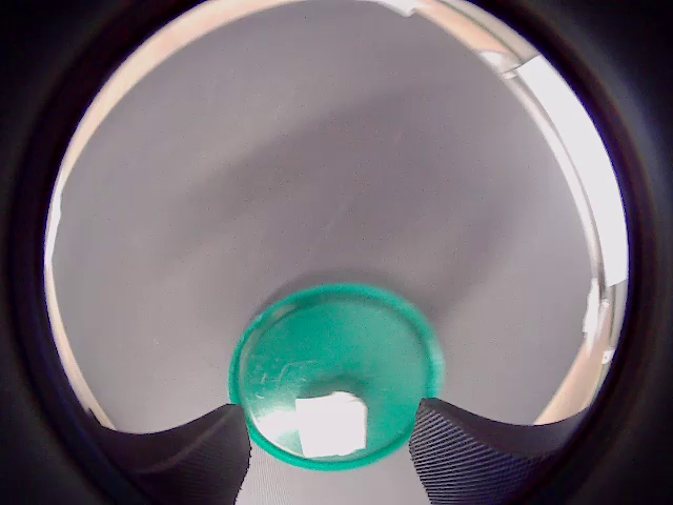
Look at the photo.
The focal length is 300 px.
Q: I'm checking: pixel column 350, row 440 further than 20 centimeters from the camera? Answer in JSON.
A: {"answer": false}
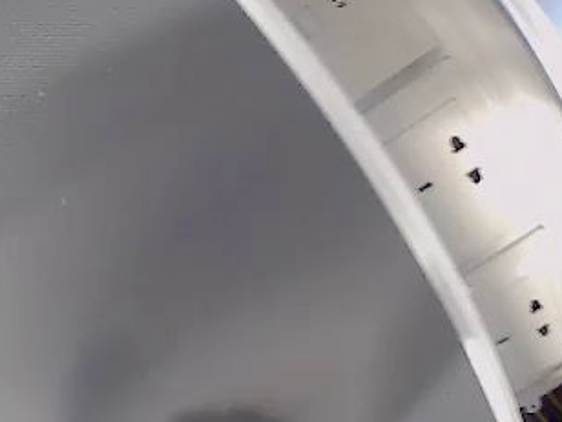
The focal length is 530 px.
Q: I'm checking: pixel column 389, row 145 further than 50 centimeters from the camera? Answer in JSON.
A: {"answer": false}
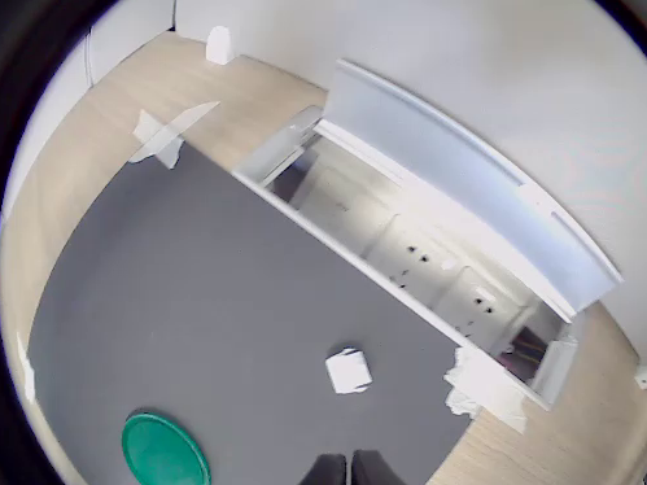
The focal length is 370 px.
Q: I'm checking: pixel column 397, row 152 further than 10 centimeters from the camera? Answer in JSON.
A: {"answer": true}
